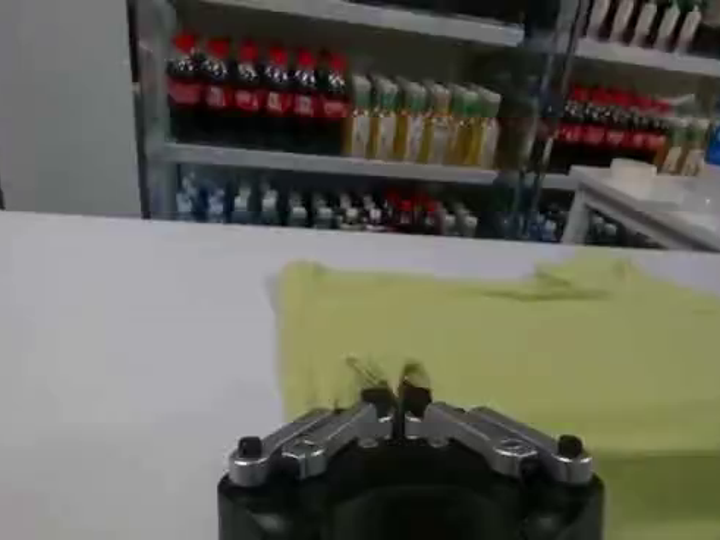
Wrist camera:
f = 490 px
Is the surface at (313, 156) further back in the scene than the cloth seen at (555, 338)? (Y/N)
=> Y
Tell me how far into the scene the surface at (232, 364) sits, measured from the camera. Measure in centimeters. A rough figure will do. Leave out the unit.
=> 34
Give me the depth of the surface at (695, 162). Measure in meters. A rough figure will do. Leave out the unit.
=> 1.50
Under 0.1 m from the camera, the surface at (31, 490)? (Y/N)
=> N
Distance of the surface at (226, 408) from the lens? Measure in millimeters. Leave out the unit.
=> 301
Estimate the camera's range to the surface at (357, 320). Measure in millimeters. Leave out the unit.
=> 405
